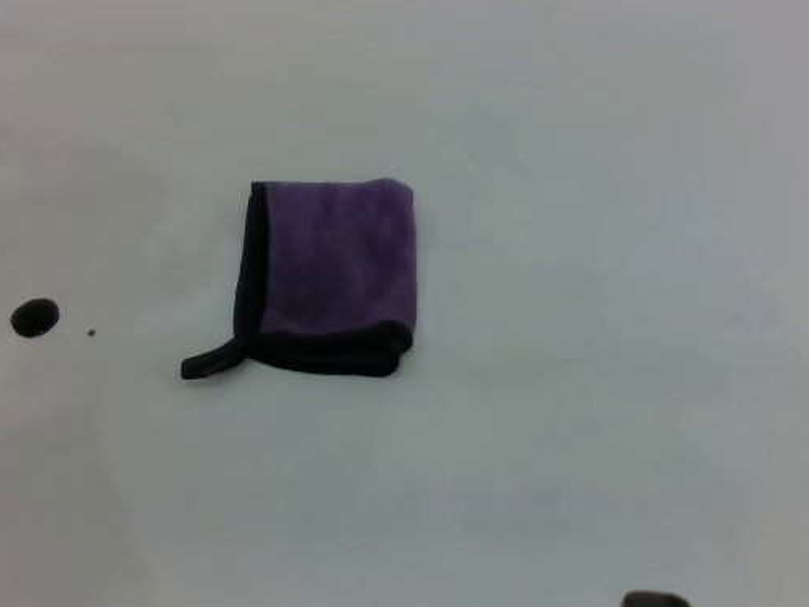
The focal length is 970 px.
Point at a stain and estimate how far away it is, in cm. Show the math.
Pixel: (34, 317)
Endpoints: (14, 332), (55, 304)
Apparent span = √((55 − 14)² + (332 − 304)²) = 50 px
Physical span ≈ 2.8 cm
Distance = focal length × physical span ÷ apparent span = 970 × 2.8 ÷ 50 = 54.3 cm
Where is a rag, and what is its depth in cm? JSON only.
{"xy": [334, 265], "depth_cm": 57.4}
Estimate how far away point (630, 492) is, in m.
0.513
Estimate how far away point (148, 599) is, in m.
0.485
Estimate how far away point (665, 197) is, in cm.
61.6
